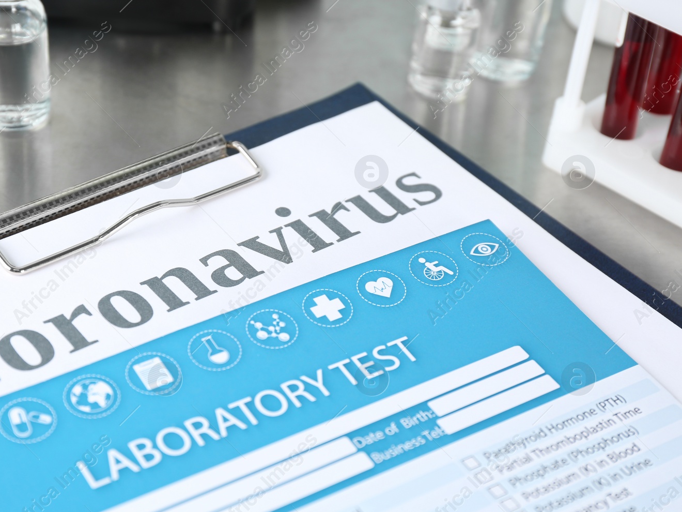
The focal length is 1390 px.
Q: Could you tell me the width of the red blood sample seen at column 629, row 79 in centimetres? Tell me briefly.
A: 1.2 cm wide.
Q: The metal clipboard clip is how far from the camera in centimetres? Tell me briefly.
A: 44.2 cm or so.
